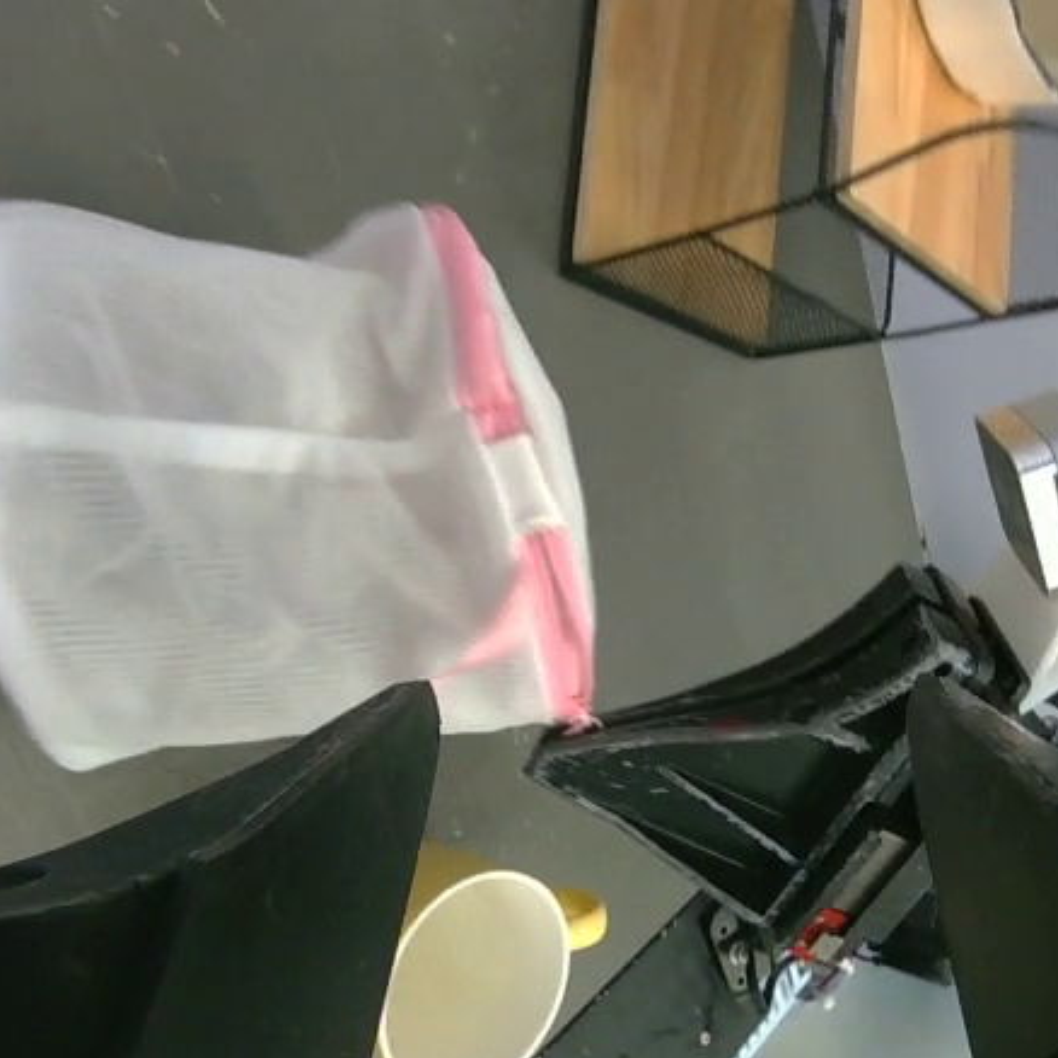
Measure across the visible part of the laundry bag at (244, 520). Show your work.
True span: about 12.6 cm
Opposite edges: (220, 244), (264, 737)
Span in the image = sqrt((264 - 220)^2 + (737 - 244)^2) = 495 px
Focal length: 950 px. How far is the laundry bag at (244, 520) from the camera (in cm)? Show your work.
Depth = focal length * true span / span in the image = 950 * 12.6 / 495 = 24.2 cm
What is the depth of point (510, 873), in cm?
34.2
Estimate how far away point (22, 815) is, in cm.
31.8
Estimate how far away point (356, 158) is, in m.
0.401
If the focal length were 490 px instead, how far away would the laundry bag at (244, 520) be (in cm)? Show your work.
Depth = focal length * true span / span in the image = 490 * 12.6 / 495 = 12.5 cm
